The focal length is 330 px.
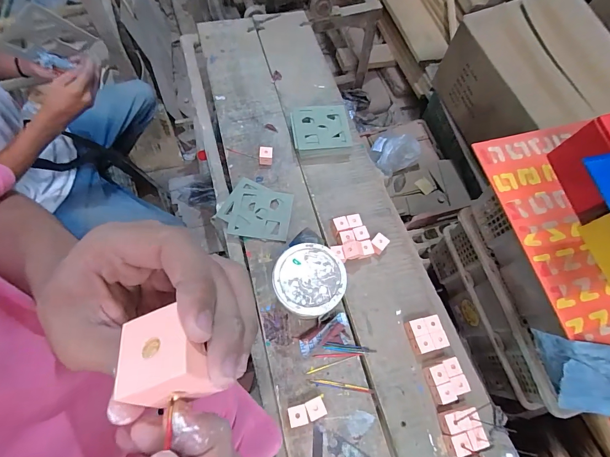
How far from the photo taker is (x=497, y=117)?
1.093 meters

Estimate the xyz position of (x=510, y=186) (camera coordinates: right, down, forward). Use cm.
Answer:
(42.3, -8.7, 68.2)

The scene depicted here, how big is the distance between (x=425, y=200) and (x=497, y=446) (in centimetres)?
86.8

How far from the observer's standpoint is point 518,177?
68.7 centimetres

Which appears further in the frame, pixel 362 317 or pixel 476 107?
pixel 476 107

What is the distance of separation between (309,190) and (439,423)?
546 millimetres

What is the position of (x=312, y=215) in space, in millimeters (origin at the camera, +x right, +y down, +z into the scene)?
(19, -32, 788)

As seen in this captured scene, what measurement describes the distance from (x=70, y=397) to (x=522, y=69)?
1.426 meters

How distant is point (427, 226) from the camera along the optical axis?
117.9 cm

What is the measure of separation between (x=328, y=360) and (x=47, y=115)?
69.2cm

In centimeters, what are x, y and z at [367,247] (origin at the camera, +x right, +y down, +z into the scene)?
(13.5, 4.1, 72.3)

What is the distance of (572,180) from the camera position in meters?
0.668

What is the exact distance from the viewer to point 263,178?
2.730 feet

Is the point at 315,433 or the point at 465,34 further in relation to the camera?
the point at 465,34

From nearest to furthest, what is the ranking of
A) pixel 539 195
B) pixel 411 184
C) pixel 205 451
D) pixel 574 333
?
1. pixel 205 451
2. pixel 574 333
3. pixel 539 195
4. pixel 411 184

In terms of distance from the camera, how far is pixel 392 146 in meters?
1.243

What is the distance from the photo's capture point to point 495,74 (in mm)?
1049

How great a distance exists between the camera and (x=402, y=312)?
696mm

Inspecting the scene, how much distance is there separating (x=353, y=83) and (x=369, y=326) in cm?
138.3

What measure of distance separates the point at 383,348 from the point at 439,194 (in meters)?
0.840

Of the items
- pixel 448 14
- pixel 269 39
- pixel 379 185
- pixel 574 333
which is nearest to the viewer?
pixel 574 333

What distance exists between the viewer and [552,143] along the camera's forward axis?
725 millimetres
